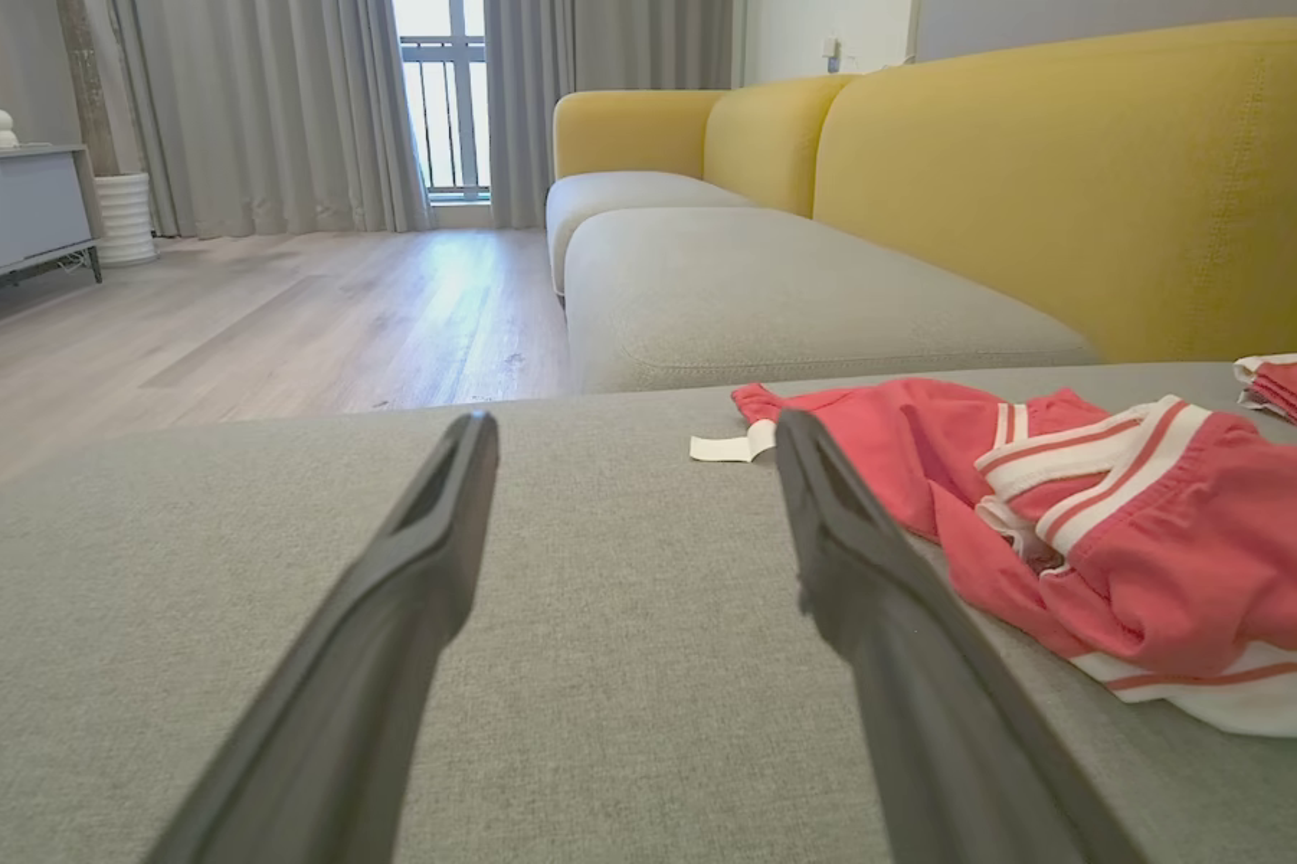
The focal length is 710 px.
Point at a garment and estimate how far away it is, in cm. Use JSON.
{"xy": [1135, 532], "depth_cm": 22.8}
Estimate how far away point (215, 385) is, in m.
1.618
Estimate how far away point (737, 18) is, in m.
3.532
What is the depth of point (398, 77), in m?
3.530
